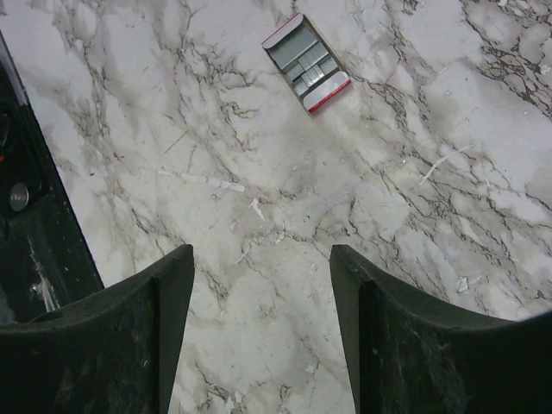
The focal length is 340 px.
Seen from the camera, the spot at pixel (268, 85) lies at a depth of 278mm.
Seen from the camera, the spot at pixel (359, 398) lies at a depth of 105mm.
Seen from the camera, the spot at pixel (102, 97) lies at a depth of 340mm.
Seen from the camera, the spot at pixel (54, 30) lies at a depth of 370mm.
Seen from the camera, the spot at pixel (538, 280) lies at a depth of 208mm.
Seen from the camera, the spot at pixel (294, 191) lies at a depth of 265mm.
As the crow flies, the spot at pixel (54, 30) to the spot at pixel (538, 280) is 500mm.
